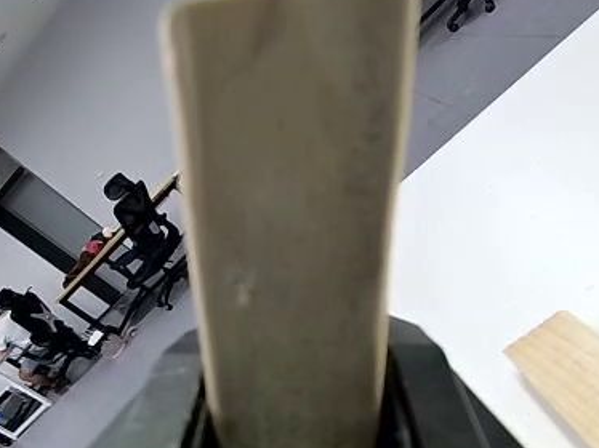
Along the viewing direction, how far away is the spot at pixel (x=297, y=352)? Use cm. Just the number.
6.0
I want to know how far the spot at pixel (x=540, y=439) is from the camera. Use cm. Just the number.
19.3
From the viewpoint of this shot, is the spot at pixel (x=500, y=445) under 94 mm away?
Yes.
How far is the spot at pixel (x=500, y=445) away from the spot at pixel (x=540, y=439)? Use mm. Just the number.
170
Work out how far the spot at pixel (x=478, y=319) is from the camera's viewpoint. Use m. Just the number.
0.272
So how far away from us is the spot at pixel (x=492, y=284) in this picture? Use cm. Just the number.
28.5
